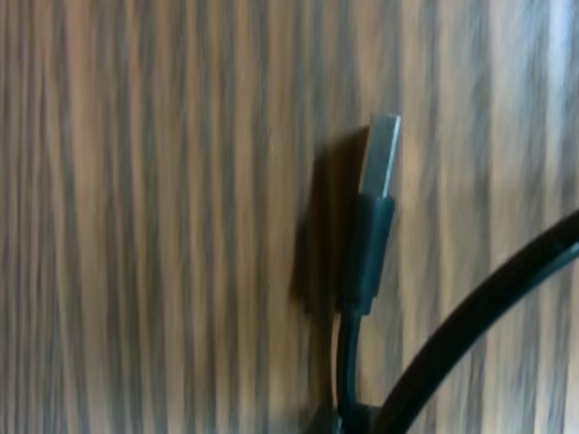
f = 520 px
Q1. Estimate the distance from the camera to the surface at (424, 132). Give it in cm. A rough figure will do.
A1. around 9 centimetres

Q2. How far off is the surface at (330, 224) from whoever took this picture in cm? A rough figure will do.
A2. around 9 centimetres

Q3. depth of the surface at (395, 53)
Give it in cm. A rough figure will do.
A3. around 9 centimetres

Q4. How much distance separates the camera from the surface at (16, 122) in cm? A rough figure will do.
A4. around 9 centimetres

Q5. How much distance separates the camera from the surface at (354, 116) in cm? A rough figure will do.
A5. around 9 centimetres

Q6. Depth of the surface at (432, 198) from the viewer in cm? A rough figure will do.
A6. around 9 centimetres

